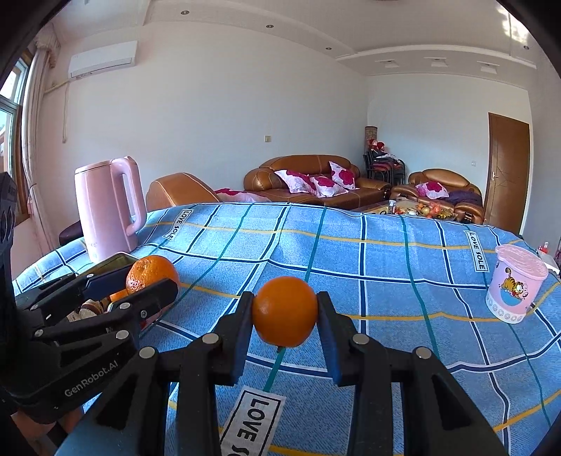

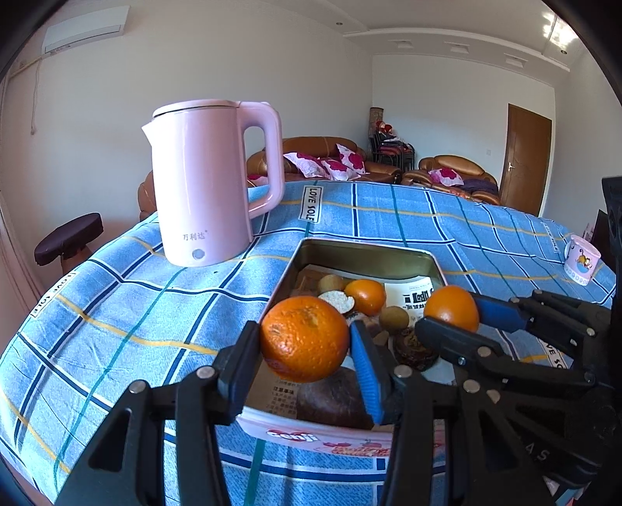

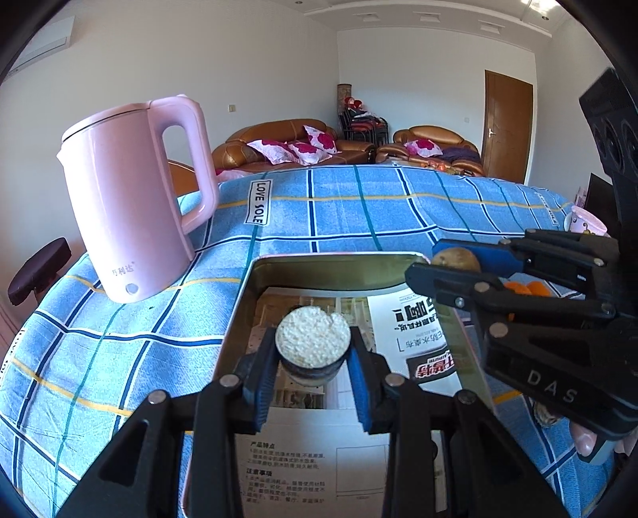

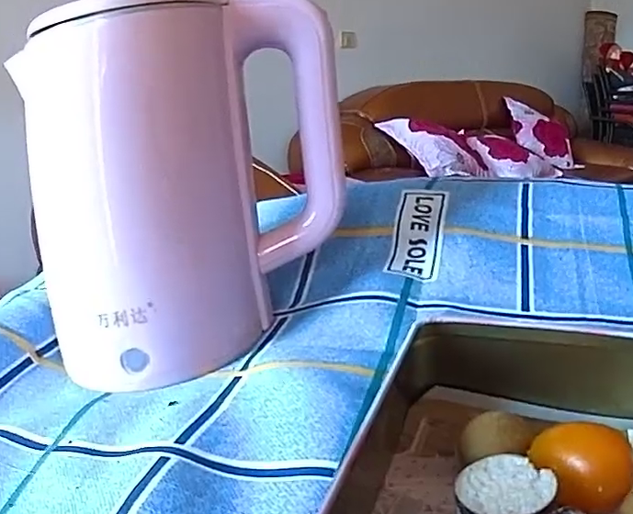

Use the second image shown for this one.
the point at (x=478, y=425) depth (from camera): 4.4 centimeters
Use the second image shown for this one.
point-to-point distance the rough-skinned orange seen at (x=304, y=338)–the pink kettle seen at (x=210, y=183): 24.1 centimeters
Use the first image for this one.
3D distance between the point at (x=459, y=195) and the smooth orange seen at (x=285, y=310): 351.9 centimeters
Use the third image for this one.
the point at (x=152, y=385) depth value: 14.2 centimeters
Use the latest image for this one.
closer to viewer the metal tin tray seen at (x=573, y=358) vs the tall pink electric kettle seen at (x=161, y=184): the metal tin tray
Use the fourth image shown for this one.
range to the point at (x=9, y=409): 28.6 centimeters
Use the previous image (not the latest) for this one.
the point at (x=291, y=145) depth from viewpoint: 230.6 centimeters
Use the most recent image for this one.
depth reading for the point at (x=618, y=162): 300.6 centimeters
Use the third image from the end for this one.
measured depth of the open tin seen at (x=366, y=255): 26.2 centimeters
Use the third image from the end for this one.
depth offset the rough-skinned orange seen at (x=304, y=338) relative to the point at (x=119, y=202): -140.0 centimeters
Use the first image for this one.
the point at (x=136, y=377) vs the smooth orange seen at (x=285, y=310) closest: the point at (x=136, y=377)
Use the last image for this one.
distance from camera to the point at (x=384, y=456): 19.9 centimeters
